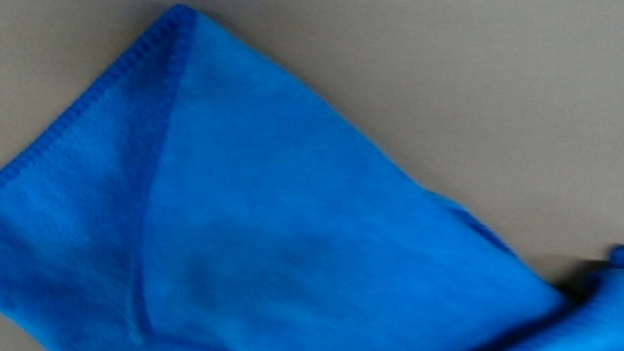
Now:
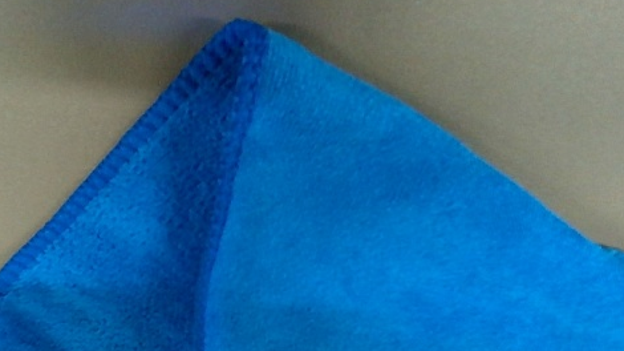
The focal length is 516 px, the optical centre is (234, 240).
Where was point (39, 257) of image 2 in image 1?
[22, 170]
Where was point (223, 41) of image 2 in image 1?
[168, 19]
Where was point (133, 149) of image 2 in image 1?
[100, 91]
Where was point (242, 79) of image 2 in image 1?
[177, 43]
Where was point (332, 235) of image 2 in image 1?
[240, 168]
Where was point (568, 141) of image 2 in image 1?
[404, 113]
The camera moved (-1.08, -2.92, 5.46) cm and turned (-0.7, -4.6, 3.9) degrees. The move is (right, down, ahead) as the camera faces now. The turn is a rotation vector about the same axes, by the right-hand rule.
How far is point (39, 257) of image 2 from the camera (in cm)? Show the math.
Same point in image 1: (22, 170)
Lens distortion: small
With the camera's turn undone = (22, 170) rotated by (0.7, 4.6, -3.9) degrees = (64, 179)
Shift in y = 179 - 257 = -78 px
Pixels from centre = 179 - 240 = -61 px
Depth = (focal length * move down - pixels from centre * move ahead) / shift = (516 * (-2.92) - (-61) * 5.46) / (-78) = (-1506.72 - (-333.06)) / (-78) = -1173.66 / (-78) = 15.0 cm
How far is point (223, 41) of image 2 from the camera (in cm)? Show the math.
Same point in image 1: (168, 19)
Lens distortion: small
With the camera's turn undone = (168, 19) rotated by (0.7, 4.6, -3.9) degrees = (194, 17)
Shift in x = 194 - 223 = -29 px
Pixels from centre = 194 - 234 = -40 px
Depth = (focal length * move right - pixels from centre * move ahead) / shift = (516 * (-1.08) - (-40) * 5.46) / (-29) = (-557.28 - (-218.4)) / (-29) = -338.88 / (-29) = 11.7 cm
